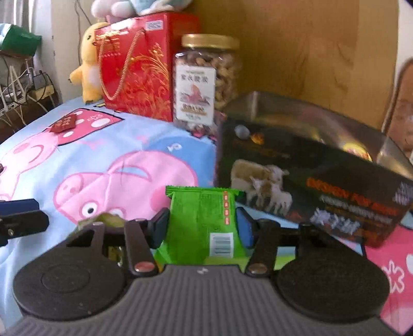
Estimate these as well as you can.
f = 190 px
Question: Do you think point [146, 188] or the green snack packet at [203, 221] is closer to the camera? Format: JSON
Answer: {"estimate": "green snack packet at [203, 221]"}

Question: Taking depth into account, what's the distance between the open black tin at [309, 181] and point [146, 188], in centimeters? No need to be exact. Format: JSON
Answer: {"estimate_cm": 15}

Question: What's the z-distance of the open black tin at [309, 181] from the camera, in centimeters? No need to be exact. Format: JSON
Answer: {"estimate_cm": 13}

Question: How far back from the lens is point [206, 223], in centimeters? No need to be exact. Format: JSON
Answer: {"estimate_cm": 12}

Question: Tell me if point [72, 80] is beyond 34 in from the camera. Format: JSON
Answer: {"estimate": false}

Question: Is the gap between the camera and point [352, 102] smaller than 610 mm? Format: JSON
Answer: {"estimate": true}

